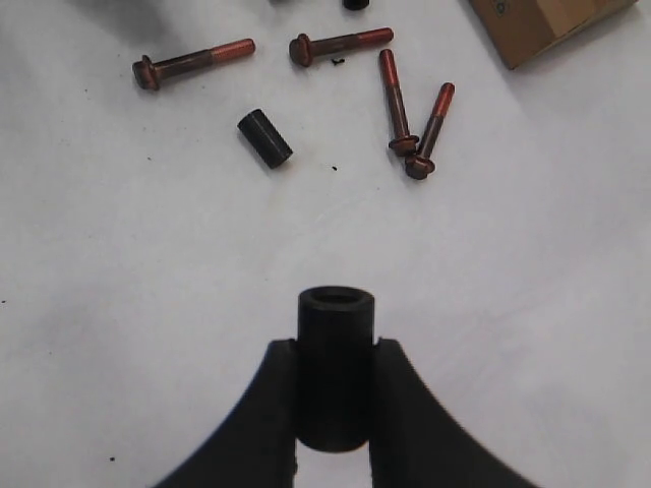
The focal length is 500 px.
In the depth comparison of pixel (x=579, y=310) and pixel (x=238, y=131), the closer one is pixel (x=238, y=131).
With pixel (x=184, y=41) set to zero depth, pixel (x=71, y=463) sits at -5 centimeters.
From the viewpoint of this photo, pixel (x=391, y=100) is 34 centimeters away.
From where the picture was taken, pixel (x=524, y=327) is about 36 centimeters away.
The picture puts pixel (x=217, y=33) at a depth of 32 centimeters.
